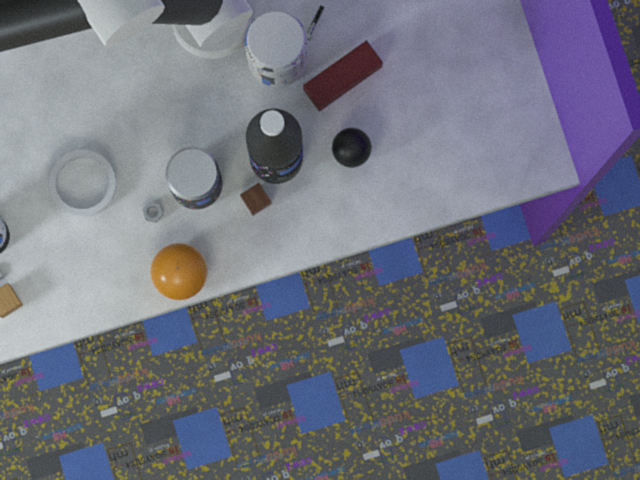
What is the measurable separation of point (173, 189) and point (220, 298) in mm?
829

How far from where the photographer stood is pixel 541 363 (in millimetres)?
3839

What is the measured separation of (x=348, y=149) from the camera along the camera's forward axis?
10.175ft

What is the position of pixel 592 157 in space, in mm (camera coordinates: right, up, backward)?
(365, 111, -2982)

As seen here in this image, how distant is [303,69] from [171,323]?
32.96 inches

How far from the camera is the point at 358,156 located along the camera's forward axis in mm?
3106

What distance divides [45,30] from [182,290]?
1.596 ft

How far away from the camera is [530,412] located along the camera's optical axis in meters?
3.830

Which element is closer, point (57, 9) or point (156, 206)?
point (57, 9)

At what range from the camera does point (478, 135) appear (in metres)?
3.160

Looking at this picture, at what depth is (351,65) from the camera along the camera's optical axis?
312.9 cm

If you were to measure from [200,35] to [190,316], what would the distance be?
916 millimetres

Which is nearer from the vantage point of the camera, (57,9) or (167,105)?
(57,9)

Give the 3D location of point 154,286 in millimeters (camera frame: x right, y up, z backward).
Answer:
(-230, -65, -3092)

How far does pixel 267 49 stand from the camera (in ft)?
9.957

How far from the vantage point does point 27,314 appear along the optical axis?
3.130m
